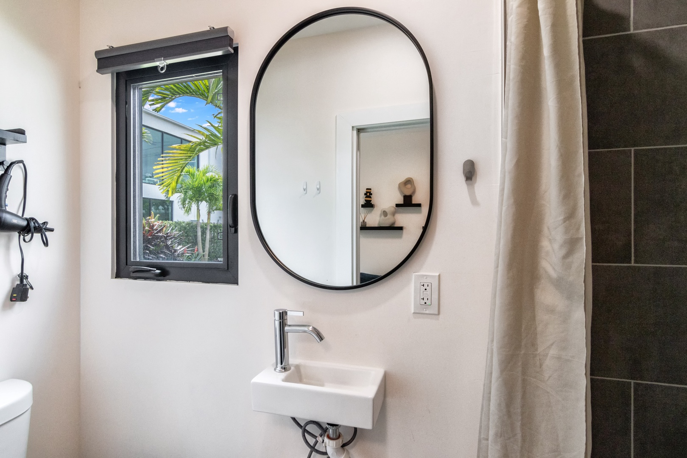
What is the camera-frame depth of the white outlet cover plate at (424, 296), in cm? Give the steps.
Edge pixels: (426, 273), (425, 313)
Actual size across the view ≈ 12.1 cm
Size in the image = √((426 − 425)² + (313 − 273)²) = 40 px
Focal length ≈ 360 px
Depth = focal length × actual size ÷ size in the image = 360 × 12.1 ÷ 40 = 108.9 cm
